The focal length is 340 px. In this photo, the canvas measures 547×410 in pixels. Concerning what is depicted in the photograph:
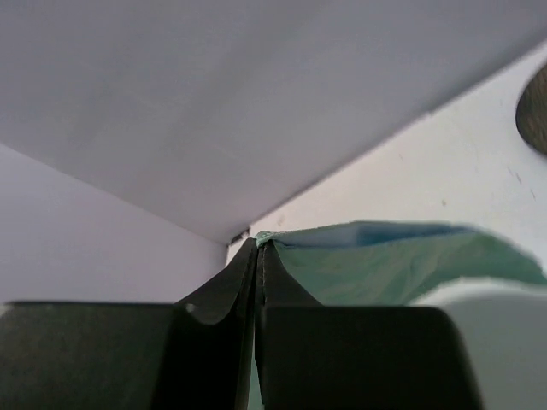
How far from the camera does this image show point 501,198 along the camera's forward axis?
494mm

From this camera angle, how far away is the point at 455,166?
0.580 m

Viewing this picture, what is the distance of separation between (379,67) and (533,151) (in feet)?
0.975

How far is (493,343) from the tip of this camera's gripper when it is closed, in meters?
0.407

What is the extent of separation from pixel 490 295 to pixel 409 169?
29.8 cm

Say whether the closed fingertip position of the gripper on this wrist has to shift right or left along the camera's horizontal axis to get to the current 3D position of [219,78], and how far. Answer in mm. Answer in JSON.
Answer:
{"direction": "left", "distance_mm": 104}

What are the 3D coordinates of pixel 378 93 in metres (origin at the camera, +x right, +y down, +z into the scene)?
(0.211, -0.236, 0.674)

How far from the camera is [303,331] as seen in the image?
3.2cm

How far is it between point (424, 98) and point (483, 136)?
157 millimetres

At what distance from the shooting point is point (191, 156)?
85.9 cm

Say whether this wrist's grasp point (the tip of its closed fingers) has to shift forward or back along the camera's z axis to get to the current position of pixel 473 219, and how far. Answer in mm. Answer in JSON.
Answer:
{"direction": "forward", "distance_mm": 363}

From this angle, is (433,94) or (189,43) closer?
(189,43)

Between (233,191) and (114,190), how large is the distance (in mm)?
367

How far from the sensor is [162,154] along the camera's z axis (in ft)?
2.826

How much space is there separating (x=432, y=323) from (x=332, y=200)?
783 mm

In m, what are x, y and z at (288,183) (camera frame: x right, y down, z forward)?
(0.040, -0.073, 0.910)

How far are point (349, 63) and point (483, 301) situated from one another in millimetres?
461

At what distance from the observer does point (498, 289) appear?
0.432 m

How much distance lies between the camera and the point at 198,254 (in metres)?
1.124

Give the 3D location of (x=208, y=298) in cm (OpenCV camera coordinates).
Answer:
(-1.6, 2.2, 8.2)

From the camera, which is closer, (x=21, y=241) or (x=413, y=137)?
(x=413, y=137)

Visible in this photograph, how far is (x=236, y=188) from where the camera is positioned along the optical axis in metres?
0.948

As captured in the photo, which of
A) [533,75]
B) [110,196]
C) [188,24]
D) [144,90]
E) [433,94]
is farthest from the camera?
[110,196]

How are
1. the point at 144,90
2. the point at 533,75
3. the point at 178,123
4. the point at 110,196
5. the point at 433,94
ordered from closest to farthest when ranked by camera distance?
the point at 533,75 < the point at 433,94 < the point at 144,90 < the point at 178,123 < the point at 110,196

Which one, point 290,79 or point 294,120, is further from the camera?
point 294,120

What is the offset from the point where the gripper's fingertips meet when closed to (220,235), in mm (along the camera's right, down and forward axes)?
(-178, 70, 1002)

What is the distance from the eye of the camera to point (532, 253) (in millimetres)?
430
